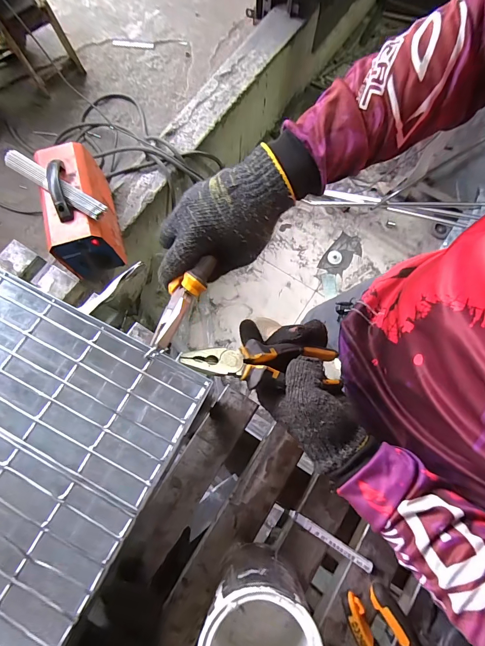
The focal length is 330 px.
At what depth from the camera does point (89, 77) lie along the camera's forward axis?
1.33 metres

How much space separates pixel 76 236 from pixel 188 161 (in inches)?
21.72

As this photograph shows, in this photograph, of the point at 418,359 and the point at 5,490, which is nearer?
the point at 5,490

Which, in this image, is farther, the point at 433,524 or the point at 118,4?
the point at 118,4

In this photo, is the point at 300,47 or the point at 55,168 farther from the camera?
the point at 300,47

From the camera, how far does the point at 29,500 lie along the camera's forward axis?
9.95 inches

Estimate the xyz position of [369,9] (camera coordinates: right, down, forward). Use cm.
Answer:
(65.7, -162.6, 168.9)

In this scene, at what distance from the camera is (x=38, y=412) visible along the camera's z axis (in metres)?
0.27

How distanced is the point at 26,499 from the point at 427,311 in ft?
1.23

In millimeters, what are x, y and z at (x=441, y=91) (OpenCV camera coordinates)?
(163, -191, 268)

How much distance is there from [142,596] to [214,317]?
40.18 inches

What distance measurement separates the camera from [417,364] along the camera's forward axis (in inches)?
11.89

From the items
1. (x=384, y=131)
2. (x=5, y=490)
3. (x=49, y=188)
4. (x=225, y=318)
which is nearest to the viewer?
(x=5, y=490)

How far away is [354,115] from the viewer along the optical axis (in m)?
0.28

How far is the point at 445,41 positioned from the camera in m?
0.25

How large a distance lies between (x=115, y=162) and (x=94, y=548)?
1.25 m

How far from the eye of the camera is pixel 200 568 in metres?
0.37

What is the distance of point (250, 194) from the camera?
308 mm

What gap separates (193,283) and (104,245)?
0.65 metres

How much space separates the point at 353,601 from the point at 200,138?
1240 mm

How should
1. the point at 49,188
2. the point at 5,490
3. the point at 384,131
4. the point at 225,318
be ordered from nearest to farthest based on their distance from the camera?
the point at 5,490 → the point at 384,131 → the point at 49,188 → the point at 225,318

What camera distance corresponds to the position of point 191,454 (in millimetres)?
400

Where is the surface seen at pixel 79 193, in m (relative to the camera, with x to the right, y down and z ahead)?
(-0.402, -0.320, 0.806)
